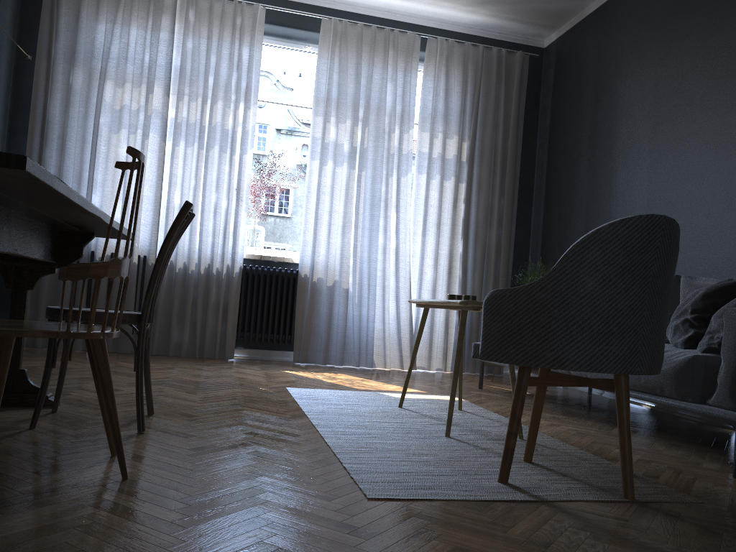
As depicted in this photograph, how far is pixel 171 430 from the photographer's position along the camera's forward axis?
224 cm

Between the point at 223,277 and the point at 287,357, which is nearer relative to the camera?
the point at 223,277

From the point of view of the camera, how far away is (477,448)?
234 cm

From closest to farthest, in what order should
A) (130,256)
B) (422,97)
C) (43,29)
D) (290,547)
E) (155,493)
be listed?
(290,547), (155,493), (130,256), (43,29), (422,97)

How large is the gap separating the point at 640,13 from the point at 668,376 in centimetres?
305

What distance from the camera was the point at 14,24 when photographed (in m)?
4.70

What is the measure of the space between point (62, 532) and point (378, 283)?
399cm

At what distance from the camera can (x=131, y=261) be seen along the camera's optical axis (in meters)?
1.69

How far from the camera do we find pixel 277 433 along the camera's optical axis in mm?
2342

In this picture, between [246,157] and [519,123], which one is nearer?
[246,157]

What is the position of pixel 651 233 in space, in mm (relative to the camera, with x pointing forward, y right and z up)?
(1772, 788, 145)

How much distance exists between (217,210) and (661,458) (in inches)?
140

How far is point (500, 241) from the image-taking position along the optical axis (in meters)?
5.45

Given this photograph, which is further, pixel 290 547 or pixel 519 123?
pixel 519 123

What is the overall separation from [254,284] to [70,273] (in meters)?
3.50

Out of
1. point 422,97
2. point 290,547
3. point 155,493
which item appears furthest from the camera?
point 422,97

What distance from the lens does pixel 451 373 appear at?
17.2 ft

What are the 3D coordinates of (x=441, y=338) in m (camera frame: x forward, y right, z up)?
(5.31, 0.61, -0.43)

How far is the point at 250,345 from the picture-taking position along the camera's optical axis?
512 centimetres

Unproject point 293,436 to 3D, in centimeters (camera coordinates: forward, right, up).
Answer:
(230, -27, -54)

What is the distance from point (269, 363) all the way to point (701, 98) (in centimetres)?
340

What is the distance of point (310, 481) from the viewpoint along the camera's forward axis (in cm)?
174

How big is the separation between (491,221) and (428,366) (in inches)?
53.0
